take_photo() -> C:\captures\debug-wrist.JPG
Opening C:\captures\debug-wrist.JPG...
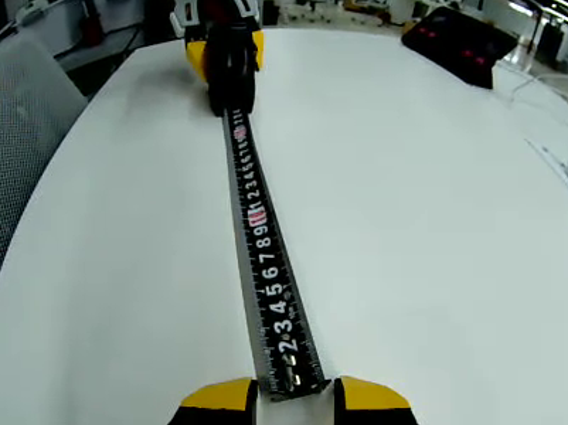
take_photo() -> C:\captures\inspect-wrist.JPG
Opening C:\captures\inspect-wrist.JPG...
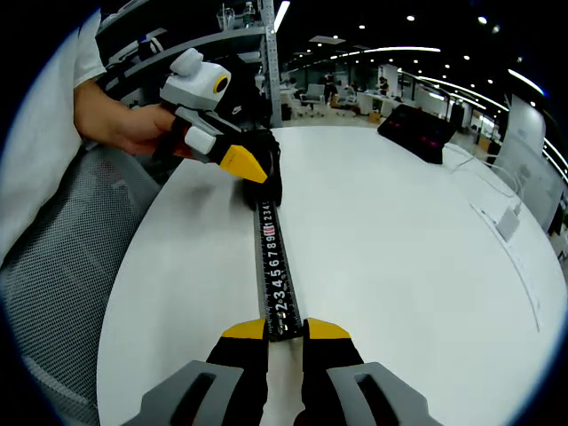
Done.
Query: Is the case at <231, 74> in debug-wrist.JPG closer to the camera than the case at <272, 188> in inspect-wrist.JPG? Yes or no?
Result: No.
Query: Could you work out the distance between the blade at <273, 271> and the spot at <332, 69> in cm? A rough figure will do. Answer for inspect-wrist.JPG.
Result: Approximately 577 centimeters.
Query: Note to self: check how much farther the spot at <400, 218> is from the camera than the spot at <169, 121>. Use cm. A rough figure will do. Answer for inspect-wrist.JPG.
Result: Approximately 4 centimeters.
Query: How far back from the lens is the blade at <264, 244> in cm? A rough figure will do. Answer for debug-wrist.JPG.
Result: Approximately 16 centimeters.
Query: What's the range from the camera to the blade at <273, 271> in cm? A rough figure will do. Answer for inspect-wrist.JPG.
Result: Approximately 15 centimeters.
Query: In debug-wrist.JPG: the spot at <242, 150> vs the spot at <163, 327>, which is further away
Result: The spot at <242, 150>.
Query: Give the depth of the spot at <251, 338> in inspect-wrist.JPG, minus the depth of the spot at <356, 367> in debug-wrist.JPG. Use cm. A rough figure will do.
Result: -5 centimeters.
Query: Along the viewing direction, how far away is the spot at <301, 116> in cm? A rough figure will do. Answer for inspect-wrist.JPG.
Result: Approximately 374 centimeters.
